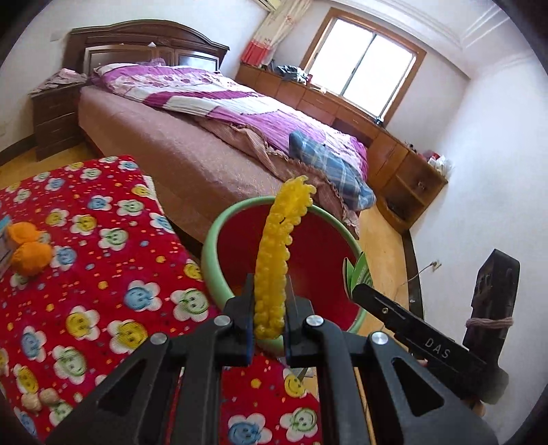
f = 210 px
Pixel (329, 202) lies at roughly 60.5 cm from the camera.
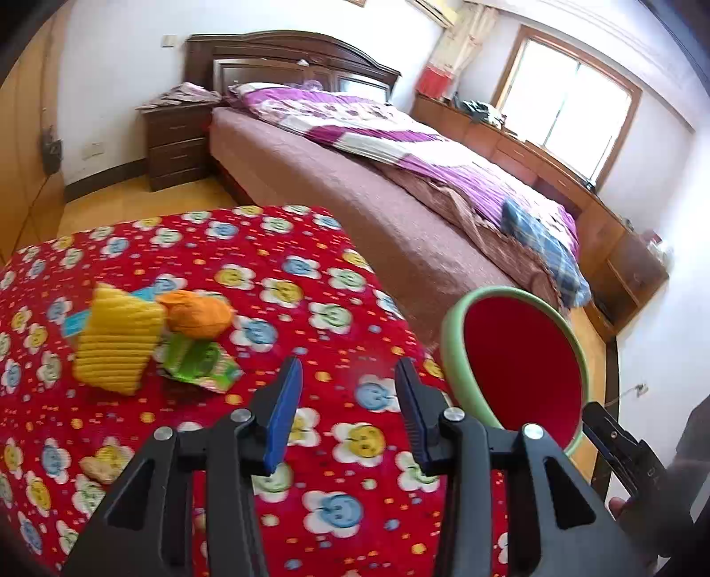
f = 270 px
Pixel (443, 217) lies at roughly 73.3 cm from the camera.
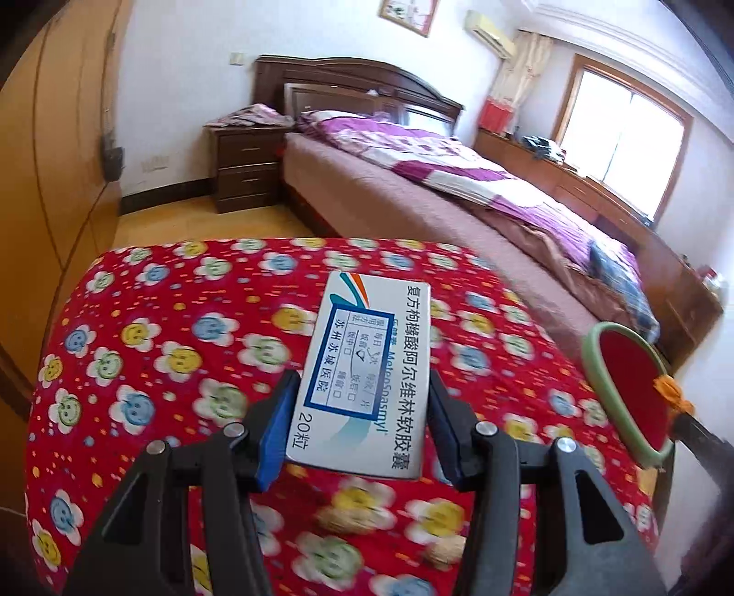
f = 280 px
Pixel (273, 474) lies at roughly 7.1 cm from the camera.
